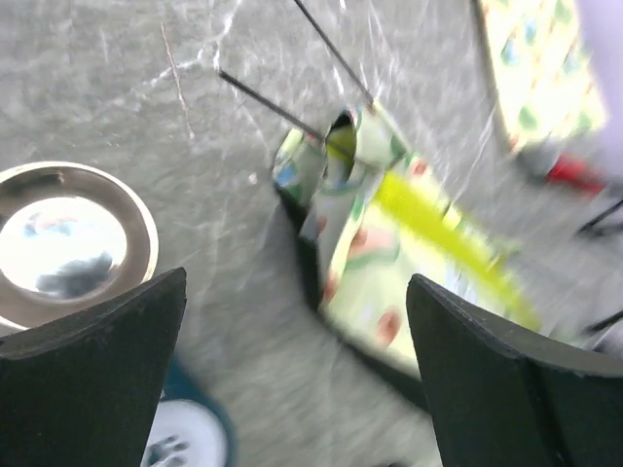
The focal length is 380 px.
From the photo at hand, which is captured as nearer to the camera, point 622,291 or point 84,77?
point 84,77

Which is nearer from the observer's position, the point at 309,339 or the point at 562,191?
the point at 309,339

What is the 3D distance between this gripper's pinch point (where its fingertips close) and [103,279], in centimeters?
21.8

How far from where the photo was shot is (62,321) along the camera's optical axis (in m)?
0.094

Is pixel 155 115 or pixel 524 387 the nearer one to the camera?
pixel 524 387

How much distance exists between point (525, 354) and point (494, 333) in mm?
15

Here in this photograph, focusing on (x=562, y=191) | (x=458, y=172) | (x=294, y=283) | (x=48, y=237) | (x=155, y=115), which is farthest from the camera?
(x=562, y=191)

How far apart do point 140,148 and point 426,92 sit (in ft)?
1.241

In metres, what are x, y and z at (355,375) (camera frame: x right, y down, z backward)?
(0.050, 0.154, -0.420)

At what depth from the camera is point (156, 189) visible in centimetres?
32.6

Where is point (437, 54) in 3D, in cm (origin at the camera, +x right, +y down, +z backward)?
(18.0, -25.5, -53.3)

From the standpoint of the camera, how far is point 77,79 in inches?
11.85

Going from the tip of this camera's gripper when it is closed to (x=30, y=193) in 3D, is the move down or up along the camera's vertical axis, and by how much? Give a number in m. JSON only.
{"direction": "up", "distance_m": 0.049}

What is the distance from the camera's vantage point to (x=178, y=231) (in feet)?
1.094

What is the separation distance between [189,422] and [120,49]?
12.38 inches

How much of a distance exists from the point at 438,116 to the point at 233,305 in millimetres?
379

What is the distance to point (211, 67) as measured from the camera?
0.360 meters

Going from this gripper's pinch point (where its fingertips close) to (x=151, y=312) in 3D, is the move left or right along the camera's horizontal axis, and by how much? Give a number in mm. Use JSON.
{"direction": "left", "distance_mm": 43}

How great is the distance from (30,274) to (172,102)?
180mm

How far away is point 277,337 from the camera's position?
14.76 inches

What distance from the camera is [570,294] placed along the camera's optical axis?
674mm

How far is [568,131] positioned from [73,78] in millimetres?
768

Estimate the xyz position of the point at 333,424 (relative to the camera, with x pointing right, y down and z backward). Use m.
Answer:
(0.025, 0.199, -0.400)

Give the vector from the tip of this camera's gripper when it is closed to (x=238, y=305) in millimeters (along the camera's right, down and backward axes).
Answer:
(-62, 47, -207)

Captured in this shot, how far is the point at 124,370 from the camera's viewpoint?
101 mm

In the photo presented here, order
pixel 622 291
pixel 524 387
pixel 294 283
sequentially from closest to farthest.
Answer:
pixel 524 387 < pixel 294 283 < pixel 622 291

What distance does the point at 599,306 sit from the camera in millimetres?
728
